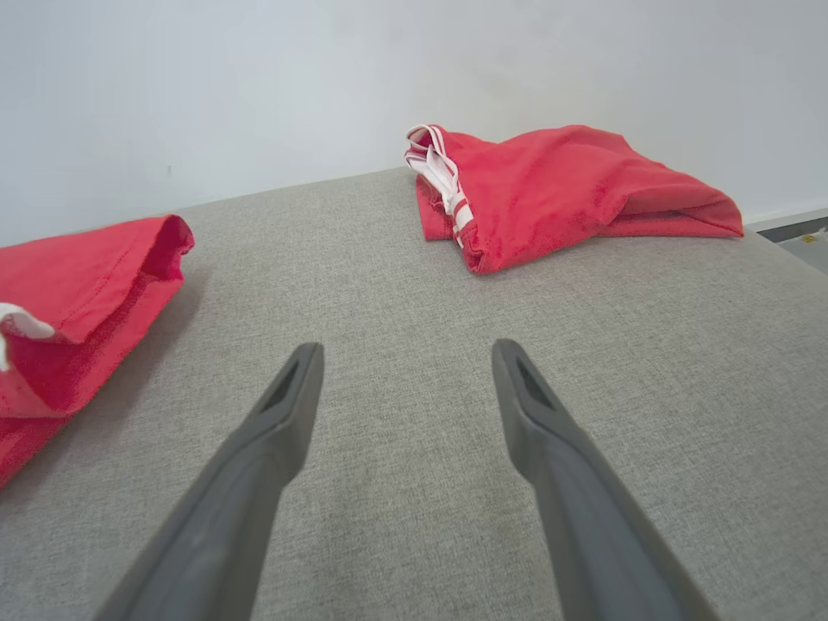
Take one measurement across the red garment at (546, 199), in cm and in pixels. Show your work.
Physical size: about 21.8 cm
Edge pixels: (417, 199), (731, 200)
Size in the image = sqrt((731 - 417)^2 + (200 - 199)^2) = 314 px
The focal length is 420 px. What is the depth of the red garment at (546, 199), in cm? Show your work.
Depth = focal length * physical size / size in the image = 420 * 21.8 / 314 = 29.2 cm
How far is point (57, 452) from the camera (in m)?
0.179
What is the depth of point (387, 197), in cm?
35.4
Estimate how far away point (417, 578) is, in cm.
14.0
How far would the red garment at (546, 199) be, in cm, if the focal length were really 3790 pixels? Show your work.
Depth = focal length * physical size / size in the image = 3790 * 21.8 / 314 = 263.1 cm
